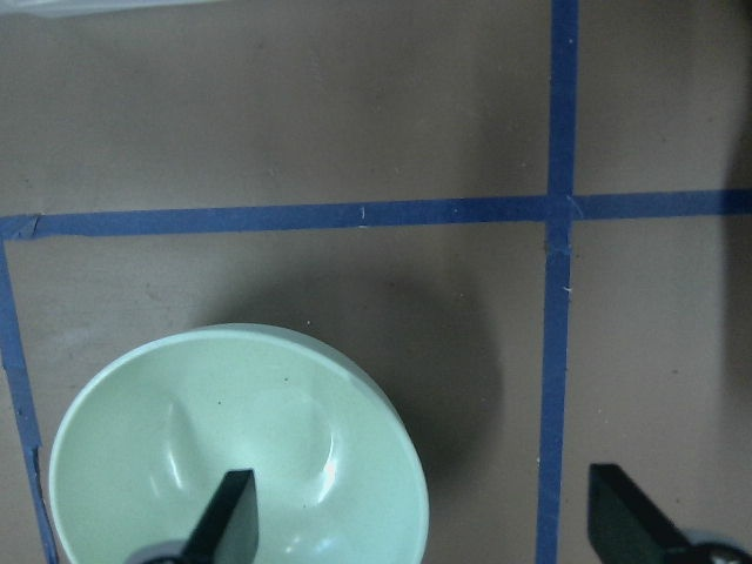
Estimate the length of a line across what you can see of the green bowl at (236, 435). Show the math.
Real size ~ 12.5 cm
Edge pixels: (53, 444), (413, 444)
Size in the image = 413 - 53 = 360 px
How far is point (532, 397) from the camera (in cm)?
23.5
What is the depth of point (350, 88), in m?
0.210
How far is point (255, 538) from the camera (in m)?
0.145
